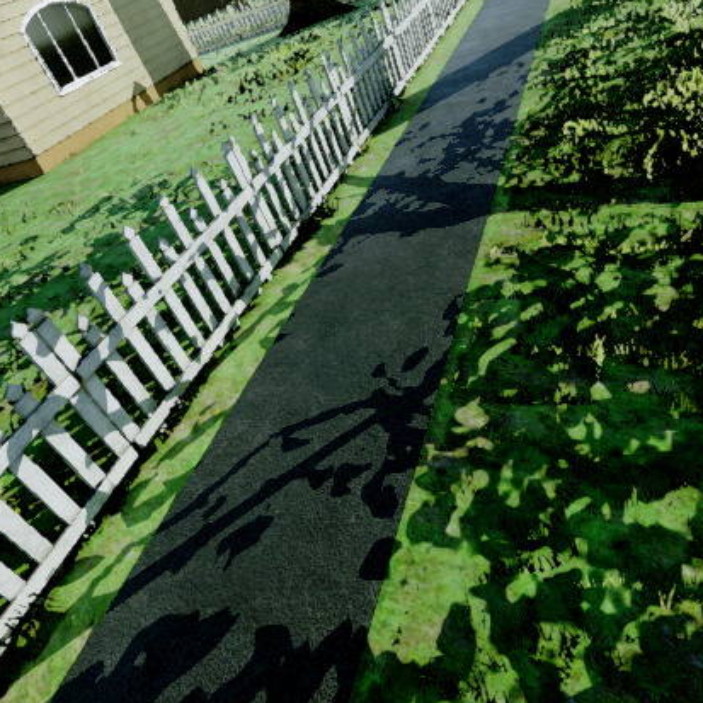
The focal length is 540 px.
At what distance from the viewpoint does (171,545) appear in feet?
9.12

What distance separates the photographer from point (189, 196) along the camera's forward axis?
6.34 m

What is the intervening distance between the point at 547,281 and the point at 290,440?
1792 millimetres

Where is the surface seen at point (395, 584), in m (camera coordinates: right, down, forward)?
(0.17, 0.90, 2.29)

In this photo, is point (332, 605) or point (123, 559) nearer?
point (332, 605)

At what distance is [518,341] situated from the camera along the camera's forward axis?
294cm

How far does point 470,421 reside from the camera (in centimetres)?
275

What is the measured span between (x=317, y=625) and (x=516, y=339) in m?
1.66

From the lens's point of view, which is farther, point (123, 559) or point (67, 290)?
point (67, 290)

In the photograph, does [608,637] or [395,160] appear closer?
[608,637]

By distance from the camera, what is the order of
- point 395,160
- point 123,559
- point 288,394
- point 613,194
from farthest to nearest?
point 395,160 > point 613,194 > point 288,394 > point 123,559

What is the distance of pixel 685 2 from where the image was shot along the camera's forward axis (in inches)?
245

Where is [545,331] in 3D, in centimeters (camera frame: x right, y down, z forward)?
(106, -13, 303)

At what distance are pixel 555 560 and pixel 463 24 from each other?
9218mm

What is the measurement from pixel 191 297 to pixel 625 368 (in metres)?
2.58

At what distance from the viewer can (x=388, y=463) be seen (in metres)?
2.70

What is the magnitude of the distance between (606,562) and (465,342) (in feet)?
4.38

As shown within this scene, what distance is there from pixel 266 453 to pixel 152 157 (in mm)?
7118

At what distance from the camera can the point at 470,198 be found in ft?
14.1

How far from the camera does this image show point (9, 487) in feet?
11.3

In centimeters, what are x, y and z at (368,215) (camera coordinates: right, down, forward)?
(15, -122, 467)

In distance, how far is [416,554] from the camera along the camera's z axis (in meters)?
2.36

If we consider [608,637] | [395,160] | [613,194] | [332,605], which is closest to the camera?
[608,637]
